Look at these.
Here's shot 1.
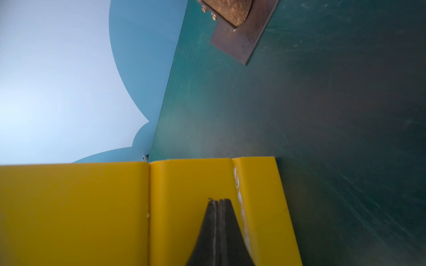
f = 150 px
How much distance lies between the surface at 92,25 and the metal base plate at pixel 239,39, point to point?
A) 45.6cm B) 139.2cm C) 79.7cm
A)
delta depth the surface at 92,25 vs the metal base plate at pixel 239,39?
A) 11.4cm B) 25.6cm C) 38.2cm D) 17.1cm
D)
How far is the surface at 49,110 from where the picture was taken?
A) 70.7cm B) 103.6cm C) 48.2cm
C)
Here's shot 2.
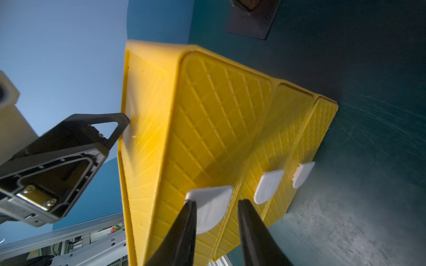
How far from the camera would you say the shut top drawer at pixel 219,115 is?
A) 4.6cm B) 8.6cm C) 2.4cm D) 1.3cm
B)
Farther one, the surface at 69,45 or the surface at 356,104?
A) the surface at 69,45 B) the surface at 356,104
A)
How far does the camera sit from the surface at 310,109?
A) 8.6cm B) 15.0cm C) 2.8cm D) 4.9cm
B)
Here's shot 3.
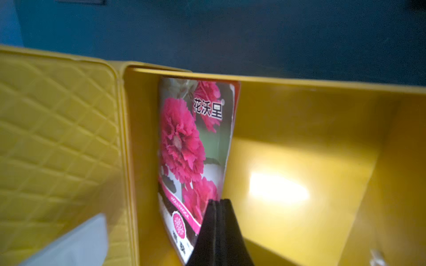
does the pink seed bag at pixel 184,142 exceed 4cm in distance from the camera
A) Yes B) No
A)
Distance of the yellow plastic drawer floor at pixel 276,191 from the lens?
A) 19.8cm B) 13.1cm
B)
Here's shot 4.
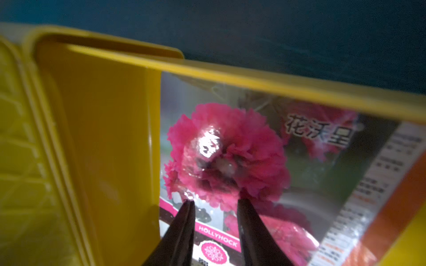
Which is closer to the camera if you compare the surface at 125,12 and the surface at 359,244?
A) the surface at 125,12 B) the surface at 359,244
B)
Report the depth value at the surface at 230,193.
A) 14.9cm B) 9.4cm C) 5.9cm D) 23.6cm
B)
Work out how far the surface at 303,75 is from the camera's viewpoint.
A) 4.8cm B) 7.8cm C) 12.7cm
B)
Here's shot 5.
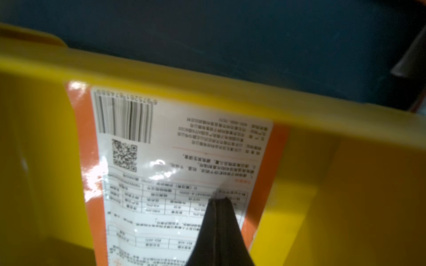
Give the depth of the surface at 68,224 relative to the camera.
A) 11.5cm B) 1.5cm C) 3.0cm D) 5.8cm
A)
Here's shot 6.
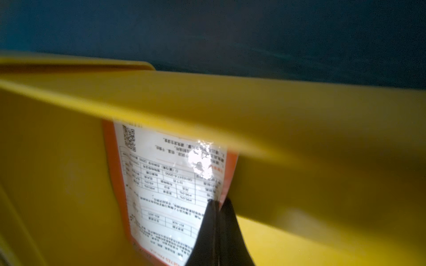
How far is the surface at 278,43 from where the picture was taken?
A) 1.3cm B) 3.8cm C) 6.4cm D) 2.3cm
C)
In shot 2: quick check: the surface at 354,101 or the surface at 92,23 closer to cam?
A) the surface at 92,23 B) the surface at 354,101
B)
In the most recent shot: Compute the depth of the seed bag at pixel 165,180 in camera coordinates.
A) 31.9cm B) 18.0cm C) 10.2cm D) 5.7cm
C)
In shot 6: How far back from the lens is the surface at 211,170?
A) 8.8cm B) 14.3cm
A)
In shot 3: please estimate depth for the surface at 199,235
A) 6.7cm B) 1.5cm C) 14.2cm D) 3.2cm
A)
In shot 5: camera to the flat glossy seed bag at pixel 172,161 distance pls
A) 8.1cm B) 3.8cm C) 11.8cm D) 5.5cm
A)
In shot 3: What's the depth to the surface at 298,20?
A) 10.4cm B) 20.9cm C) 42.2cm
A)
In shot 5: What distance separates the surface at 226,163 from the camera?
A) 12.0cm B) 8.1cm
B)
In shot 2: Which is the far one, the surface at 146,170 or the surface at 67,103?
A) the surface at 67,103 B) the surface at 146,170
A)
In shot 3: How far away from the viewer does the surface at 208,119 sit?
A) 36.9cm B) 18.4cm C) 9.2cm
C)
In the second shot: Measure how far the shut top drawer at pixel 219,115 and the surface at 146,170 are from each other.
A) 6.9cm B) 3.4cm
A)
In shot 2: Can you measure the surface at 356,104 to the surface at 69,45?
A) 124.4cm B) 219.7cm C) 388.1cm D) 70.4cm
D)
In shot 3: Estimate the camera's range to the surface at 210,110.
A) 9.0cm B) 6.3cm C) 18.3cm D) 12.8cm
A)
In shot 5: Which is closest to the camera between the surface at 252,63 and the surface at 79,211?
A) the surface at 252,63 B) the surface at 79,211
A)
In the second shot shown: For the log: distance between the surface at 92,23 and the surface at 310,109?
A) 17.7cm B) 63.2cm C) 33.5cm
B)
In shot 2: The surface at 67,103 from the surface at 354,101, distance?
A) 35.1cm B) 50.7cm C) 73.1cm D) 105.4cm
C)
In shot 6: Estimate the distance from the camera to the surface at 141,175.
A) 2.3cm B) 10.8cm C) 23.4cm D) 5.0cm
B)
